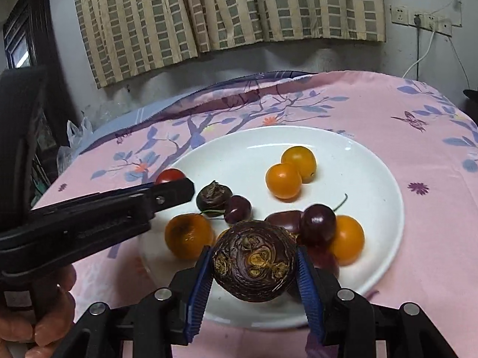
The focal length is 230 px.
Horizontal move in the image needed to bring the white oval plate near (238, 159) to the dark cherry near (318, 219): right.
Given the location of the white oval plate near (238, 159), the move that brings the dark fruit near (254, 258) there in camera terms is 2 centimetres left, 7 centimetres up and 20 centimetres forward.
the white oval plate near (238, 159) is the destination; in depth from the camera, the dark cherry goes farther
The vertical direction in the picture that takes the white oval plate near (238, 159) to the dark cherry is down.
